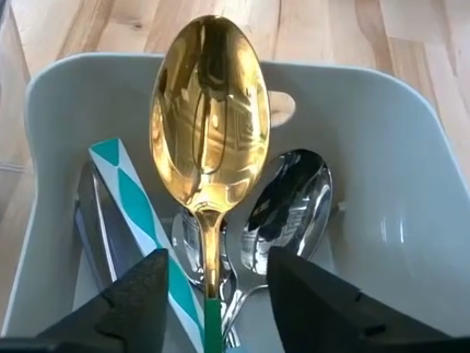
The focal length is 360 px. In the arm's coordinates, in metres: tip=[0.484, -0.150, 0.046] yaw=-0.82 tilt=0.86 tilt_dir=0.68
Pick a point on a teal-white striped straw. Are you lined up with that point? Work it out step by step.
Teal-white striped straw: at (151, 236)
Where the gripper would land if lowered straight down: (219, 262)
Error right in the image: about -0.022 m
Error up in the image: about 0.018 m
Image right, in the arm's axes = (cos(yaw), sin(yaw)) = (cos(-0.82), sin(-0.82)) = (0.682, -0.731)
Image up, in the arm's axes = (-sin(yaw), cos(yaw)) = (0.731, 0.682)
Move = error right * image right + error up * image up = -0.022 * (0.682, -0.731) + 0.018 * (0.731, 0.682) = (-0.002, 0.028) m
New position = tip + move = (0.484, -0.150) + (-0.002, 0.028) = (0.482, -0.122) m
Length of the move = sqrt((-0.002)^2 + 0.028^2) = 0.028 m
Lined up (within 0.02 m)? 0.028 >= 0.02, so no
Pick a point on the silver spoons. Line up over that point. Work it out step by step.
Silver spoons: at (288, 213)
Where the gripper would land if lowered straight down: (219, 262)
Error right in the image: about 0.036 m
Error up in the image: about 0.033 m
Image right, in the arm's axes = (cos(yaw), sin(yaw)) = (cos(-0.82), sin(-0.82)) = (0.682, -0.731)
Image up, in the arm's axes = (-sin(yaw), cos(yaw)) = (0.731, 0.682)
Move = error right * image right + error up * image up = 0.036 * (0.682, -0.731) + 0.033 * (0.731, 0.682) = (0.049, -0.004) m
New position = tip + move = (0.484, -0.150) + (0.049, -0.004) = (0.533, -0.154) m
Length of the move = sqrt(0.049^2 + (-0.004)^2) = 0.049 m
Already lined up (within 0.02 m)? 0.049 >= 0.02, so no
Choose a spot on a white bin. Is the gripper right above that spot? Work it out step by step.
White bin: at (380, 228)
Where the gripper would land if lowered straight down: (219, 262)
Error right in the image: about 0.073 m
Error up in the image: about 0.024 m
Image right, in the arm's axes = (cos(yaw), sin(yaw)) = (cos(-0.82), sin(-0.82)) = (0.682, -0.731)
Image up, in the arm's axes = (-sin(yaw), cos(yaw)) = (0.731, 0.682)
Move = error right * image right + error up * image up = 0.073 * (0.682, -0.731) + 0.024 * (0.731, 0.682) = (0.067, -0.037) m
New position = tip + move = (0.484, -0.150) + (0.067, -0.037) = (0.551, -0.187) m
Length of the move = sqrt(0.067^2 + (-0.037)^2) = 0.077 m
Lined up (within 0.02 m)? 0.077 >= 0.02, so no
